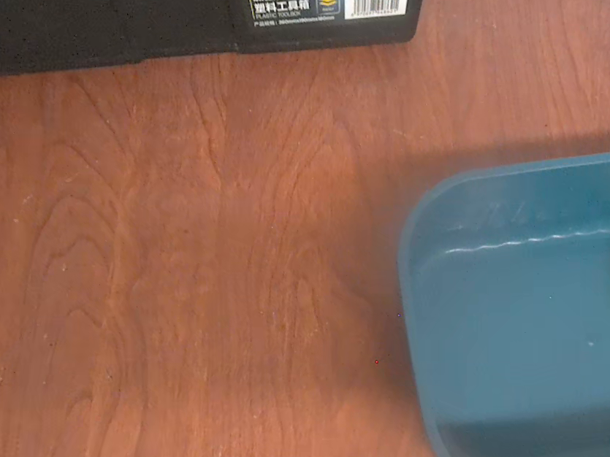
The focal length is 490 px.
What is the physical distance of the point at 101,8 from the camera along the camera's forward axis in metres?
0.343

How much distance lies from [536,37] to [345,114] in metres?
0.163

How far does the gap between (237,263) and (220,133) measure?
9.3 centimetres

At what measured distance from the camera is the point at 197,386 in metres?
0.296

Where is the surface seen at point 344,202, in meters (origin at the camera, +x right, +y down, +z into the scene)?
(0.028, -0.014, 0.336)

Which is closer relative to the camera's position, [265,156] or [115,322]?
[115,322]

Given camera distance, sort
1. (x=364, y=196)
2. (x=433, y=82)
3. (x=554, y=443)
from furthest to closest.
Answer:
(x=433, y=82)
(x=364, y=196)
(x=554, y=443)

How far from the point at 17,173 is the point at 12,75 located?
76 mm

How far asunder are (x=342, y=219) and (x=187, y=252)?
0.103m

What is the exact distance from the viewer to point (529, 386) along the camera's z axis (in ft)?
0.899

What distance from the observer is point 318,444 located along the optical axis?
276mm

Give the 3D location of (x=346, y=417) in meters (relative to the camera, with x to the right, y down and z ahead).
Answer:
(0.026, 0.106, 0.281)

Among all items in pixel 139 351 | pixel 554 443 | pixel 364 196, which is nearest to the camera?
pixel 554 443

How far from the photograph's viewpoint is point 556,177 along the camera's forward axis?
266mm

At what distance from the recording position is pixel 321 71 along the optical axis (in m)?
0.381

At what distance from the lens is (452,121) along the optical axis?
1.169 ft

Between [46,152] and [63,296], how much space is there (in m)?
0.101

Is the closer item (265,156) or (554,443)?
(554,443)

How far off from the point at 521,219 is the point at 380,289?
0.098m

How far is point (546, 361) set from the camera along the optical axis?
0.913 ft

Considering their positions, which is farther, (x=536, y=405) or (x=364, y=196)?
(x=364, y=196)

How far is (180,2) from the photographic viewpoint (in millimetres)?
344

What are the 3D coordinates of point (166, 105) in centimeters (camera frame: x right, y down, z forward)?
(-9.5, -7.8, 37.8)
